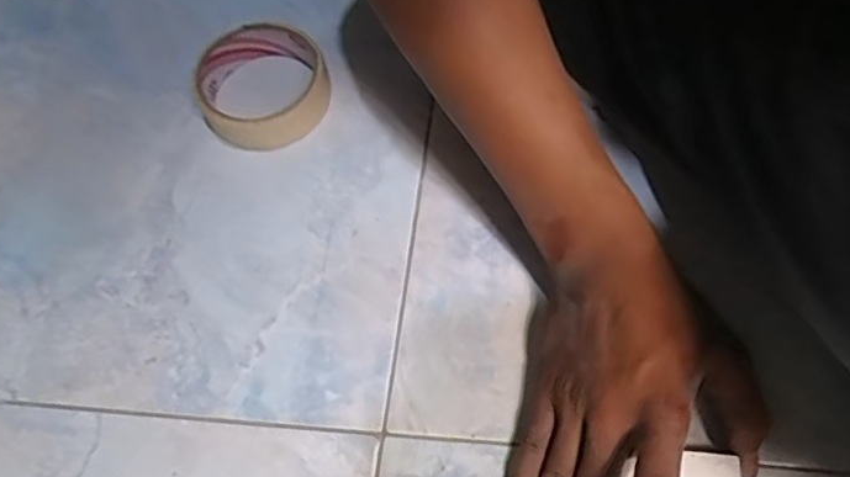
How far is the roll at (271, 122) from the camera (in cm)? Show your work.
Edge pixels: (194, 86), (331, 86)
True size ≈ 9.3 cm
Size in pixels = 331 - 194 = 137 px
Focal length ≈ 700 px
Depth = focal length * true size / size in pixels = 700 * 9.3 / 137 = 47.5 cm
